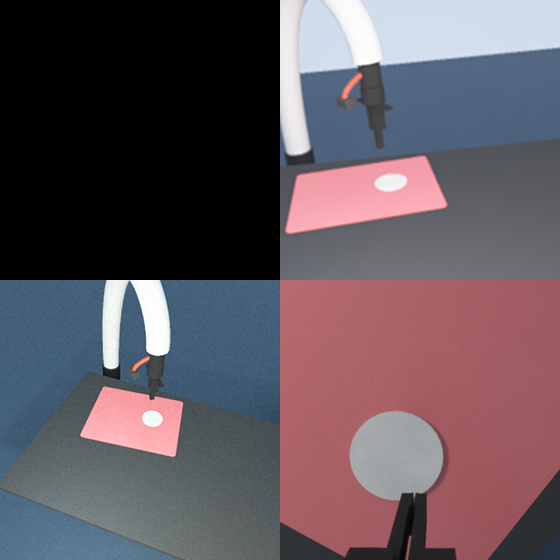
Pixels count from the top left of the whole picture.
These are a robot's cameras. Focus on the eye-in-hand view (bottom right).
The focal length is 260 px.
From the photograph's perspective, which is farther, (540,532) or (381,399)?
(540,532)

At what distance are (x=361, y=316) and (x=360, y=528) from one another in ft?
0.65

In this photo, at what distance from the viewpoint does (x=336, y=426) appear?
0.24 meters

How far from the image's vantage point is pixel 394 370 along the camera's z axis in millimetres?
230

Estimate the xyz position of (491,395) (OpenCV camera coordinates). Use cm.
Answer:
(6.4, -2.2, 23.2)

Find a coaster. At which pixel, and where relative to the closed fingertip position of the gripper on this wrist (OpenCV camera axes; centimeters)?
(396, 455), offset (-1.9, -1.6, 9.5)

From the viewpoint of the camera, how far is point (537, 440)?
0.24 meters

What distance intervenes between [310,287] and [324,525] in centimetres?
21.6

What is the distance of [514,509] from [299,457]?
0.21 m

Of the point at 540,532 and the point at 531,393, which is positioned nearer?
the point at 531,393

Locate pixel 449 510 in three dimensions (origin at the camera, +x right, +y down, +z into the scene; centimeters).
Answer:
(2.9, 8.9, 25.4)

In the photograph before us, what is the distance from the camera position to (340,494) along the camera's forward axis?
254mm

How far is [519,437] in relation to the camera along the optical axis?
0.782 ft

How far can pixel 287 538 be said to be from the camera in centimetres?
26.4

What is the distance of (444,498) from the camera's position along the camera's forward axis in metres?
0.25

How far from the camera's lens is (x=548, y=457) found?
0.24 m

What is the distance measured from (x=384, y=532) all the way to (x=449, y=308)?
0.717 feet

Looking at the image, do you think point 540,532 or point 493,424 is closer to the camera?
point 493,424
